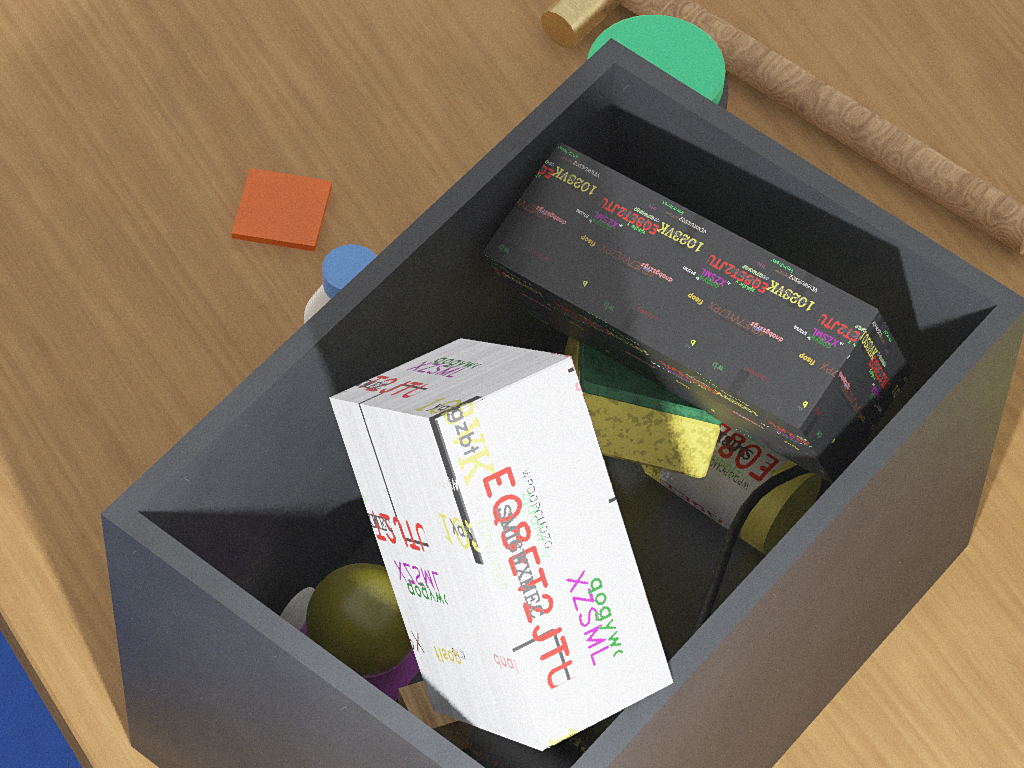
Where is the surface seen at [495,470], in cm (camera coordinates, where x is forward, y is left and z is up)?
(144.7, 0.7, -3.7)

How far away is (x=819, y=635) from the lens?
5.431 ft

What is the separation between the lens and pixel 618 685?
148.7cm

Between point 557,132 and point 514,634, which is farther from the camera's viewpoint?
point 557,132

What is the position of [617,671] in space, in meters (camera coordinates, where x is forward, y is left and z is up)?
(1.486, -0.047, -0.127)

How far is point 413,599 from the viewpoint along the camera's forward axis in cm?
152.8

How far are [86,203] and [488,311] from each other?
0.294 meters

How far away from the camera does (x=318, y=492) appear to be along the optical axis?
67.23 inches

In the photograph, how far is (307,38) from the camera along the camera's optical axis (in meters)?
2.003

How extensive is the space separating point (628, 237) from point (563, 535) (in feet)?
0.788

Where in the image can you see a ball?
[359, 619]

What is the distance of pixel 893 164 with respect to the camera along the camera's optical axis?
1939 mm

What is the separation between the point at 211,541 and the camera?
1.633 meters

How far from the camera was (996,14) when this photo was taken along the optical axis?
79.91 inches

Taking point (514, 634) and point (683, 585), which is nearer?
point (514, 634)

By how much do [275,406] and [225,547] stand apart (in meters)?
0.087

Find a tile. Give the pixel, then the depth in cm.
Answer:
(282,209), 192.2 cm

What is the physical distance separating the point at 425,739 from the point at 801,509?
1.234ft

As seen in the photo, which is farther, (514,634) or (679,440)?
(679,440)
